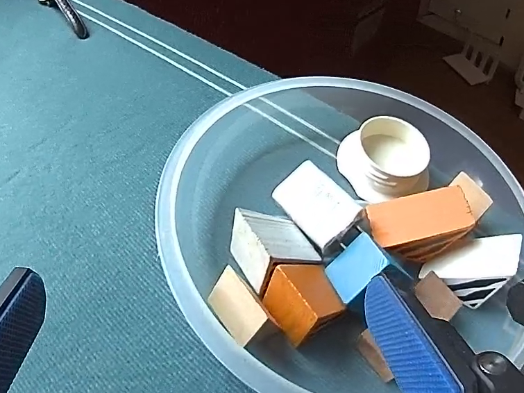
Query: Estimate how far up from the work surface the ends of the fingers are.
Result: 7.9 cm
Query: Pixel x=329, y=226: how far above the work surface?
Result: 2.4 cm
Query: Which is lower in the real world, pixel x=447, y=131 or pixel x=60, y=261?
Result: Pixel x=60, y=261
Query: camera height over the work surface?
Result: 19.6 cm
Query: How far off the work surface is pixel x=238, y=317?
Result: 2.3 cm
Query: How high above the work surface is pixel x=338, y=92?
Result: 2.7 cm
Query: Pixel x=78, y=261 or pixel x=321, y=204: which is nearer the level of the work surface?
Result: Pixel x=78, y=261
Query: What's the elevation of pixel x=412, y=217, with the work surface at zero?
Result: 2.8 cm
